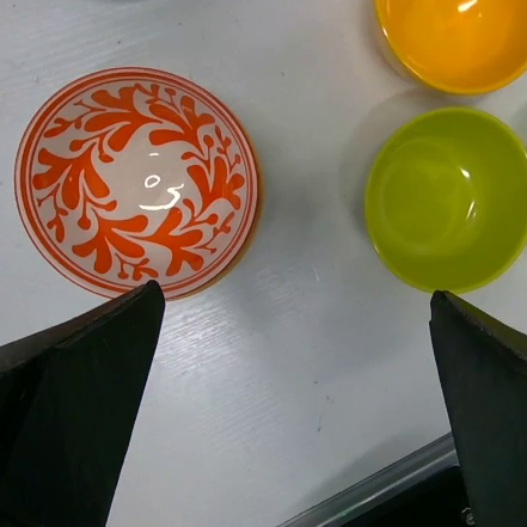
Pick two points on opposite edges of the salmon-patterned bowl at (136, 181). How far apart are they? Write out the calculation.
Actual span: about 11.8 cm
Edge pixels: (13, 178), (259, 187)
Apparent span = sqrt((259 - 13)^2 + (187 - 178)^2) = 246 px
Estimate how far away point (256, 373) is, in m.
0.325
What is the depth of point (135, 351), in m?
0.128
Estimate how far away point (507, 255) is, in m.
0.300
